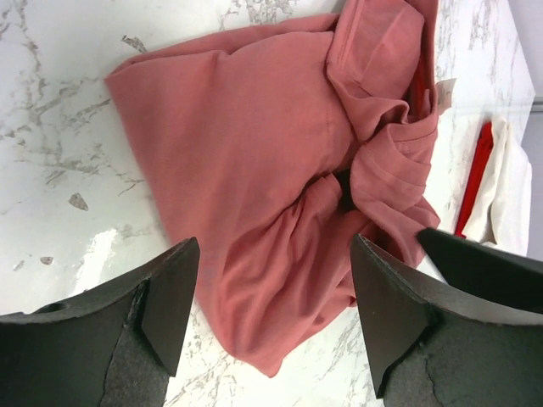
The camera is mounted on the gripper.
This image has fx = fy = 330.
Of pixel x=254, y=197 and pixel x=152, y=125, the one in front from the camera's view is pixel x=152, y=125.
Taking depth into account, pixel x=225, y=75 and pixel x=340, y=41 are 106 millimetres apart.
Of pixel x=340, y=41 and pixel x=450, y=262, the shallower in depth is pixel x=450, y=262.
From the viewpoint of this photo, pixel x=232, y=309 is 249 millimetres away.
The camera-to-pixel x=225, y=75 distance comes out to 197 millimetres.
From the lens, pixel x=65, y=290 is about 179 millimetres away.
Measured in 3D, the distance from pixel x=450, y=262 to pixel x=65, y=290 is 227 millimetres.
